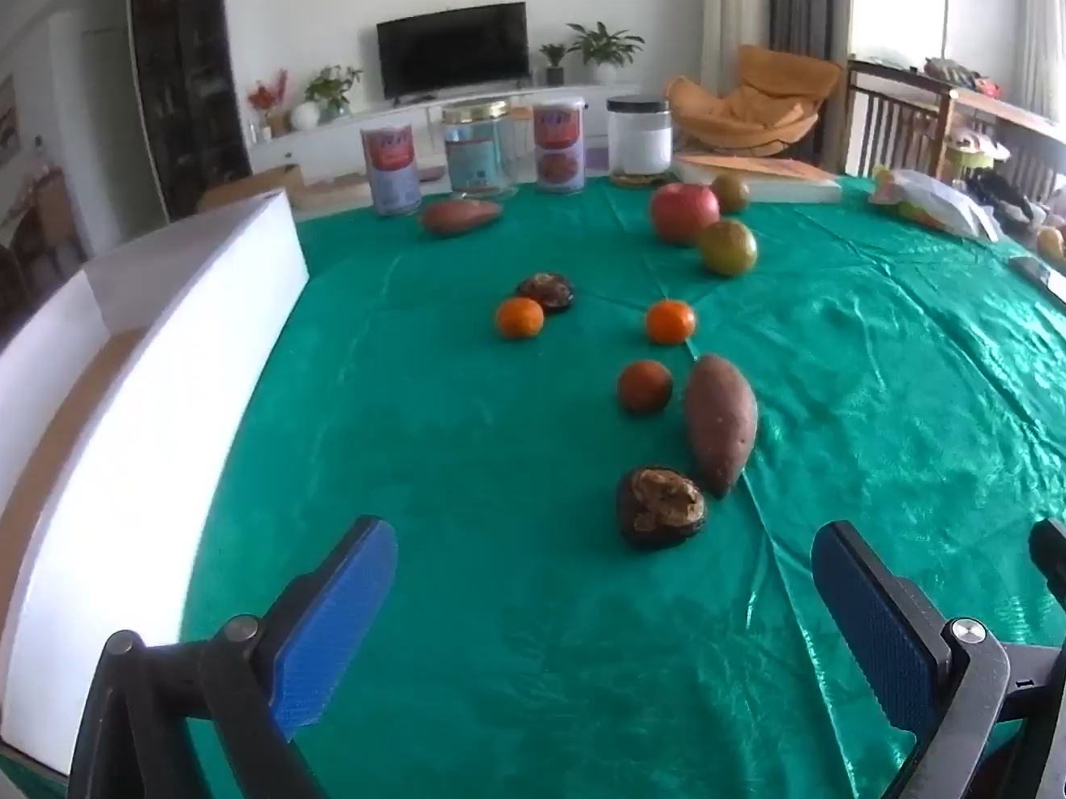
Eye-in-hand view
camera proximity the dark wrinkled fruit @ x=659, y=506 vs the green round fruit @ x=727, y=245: the dark wrinkled fruit
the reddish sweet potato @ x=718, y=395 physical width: 4 cm
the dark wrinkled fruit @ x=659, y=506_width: 4 cm
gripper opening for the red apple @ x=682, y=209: 7 cm
